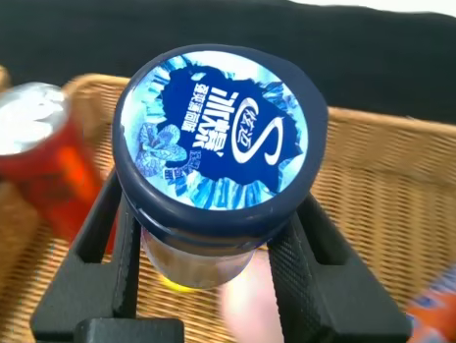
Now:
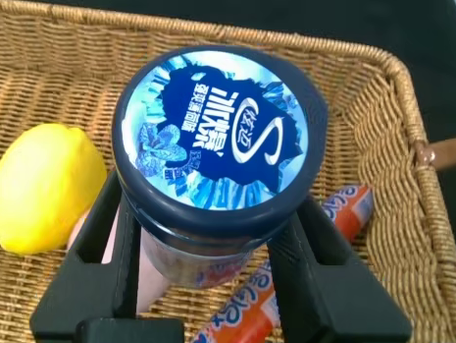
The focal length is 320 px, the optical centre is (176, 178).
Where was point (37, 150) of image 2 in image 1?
hidden
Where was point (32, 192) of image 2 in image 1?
hidden
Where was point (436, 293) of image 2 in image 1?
out of view
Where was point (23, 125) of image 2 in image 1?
hidden
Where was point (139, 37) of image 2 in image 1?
hidden
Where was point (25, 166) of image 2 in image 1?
hidden
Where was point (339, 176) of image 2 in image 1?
[455, 248]
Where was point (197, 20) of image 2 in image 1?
hidden
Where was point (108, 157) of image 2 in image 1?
hidden
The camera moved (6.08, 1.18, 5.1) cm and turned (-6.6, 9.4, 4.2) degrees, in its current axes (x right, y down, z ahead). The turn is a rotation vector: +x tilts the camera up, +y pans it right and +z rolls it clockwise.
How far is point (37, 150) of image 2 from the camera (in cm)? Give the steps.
In image 1: hidden, so can't triangulate
Depth by eye ~ 18.8 cm
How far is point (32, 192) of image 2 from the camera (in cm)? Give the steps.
In image 1: hidden, so can't triangulate
Depth by eye ~ 18.0 cm
